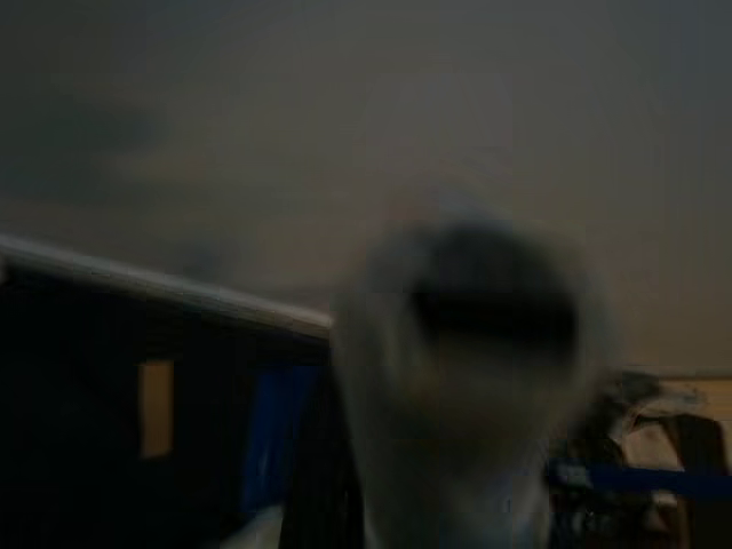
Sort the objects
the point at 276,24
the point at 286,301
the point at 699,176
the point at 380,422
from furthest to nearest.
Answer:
the point at 286,301 > the point at 699,176 > the point at 276,24 > the point at 380,422

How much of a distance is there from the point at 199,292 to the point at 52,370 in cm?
19.9

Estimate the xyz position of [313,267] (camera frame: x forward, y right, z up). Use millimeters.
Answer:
(434, -51, 5)

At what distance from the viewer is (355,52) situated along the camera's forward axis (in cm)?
21.5

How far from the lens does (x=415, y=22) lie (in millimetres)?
199

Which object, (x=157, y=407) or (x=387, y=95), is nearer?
(x=387, y=95)

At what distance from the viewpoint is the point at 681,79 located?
8.45 inches

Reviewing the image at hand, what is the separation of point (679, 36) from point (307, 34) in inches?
6.23

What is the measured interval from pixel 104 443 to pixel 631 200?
600 mm

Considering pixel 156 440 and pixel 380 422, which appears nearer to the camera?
pixel 380 422

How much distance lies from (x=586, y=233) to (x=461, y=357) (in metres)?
0.321

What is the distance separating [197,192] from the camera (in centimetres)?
33.3

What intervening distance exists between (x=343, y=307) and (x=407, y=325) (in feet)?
0.042

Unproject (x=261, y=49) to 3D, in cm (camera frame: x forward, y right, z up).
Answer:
(21.7, -5.0, 10.3)

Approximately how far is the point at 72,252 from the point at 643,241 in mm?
512

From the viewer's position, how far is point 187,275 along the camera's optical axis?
48.3 cm

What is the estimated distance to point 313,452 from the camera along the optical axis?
70mm

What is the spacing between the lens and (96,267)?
1.599 ft

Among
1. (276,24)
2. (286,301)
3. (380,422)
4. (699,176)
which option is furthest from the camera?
(286,301)

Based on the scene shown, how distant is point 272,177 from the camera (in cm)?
30.9

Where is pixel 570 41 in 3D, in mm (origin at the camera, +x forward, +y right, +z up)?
(201, 87, 100)

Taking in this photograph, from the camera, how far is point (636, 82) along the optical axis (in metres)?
0.218

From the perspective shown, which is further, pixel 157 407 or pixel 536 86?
pixel 157 407
